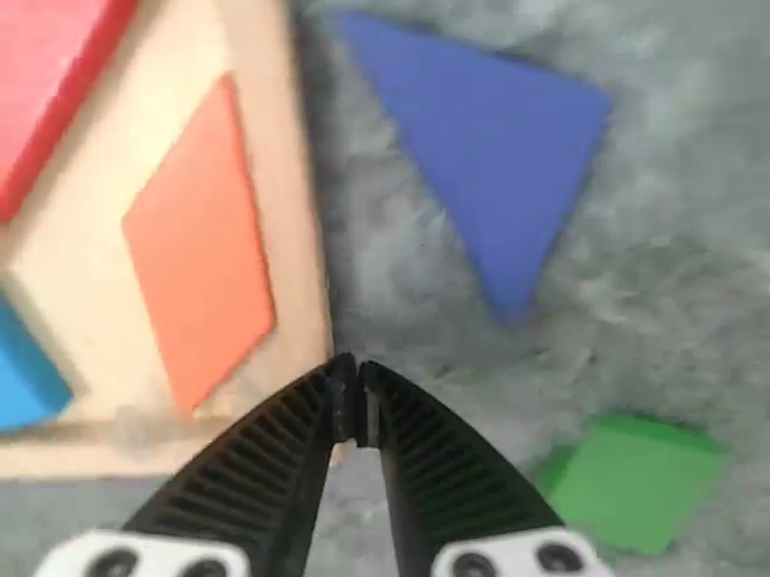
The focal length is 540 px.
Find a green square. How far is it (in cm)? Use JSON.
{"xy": [632, 482], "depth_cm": 13.5}
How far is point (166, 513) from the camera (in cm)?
8.2
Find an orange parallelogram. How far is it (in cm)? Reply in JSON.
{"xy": [199, 257], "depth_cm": 11.6}
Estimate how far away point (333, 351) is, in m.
0.13
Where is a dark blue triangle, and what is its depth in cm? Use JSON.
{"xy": [493, 134], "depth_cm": 10.2}
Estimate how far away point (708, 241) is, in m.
0.11
